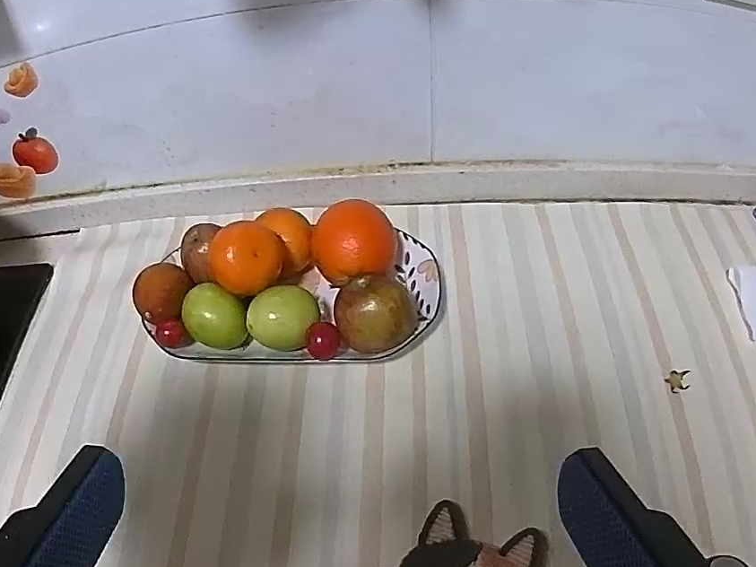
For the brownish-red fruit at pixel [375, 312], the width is 0.060 m.
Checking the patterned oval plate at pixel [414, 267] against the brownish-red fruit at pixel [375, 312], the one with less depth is the brownish-red fruit.
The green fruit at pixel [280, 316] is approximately 0.059 m in width.
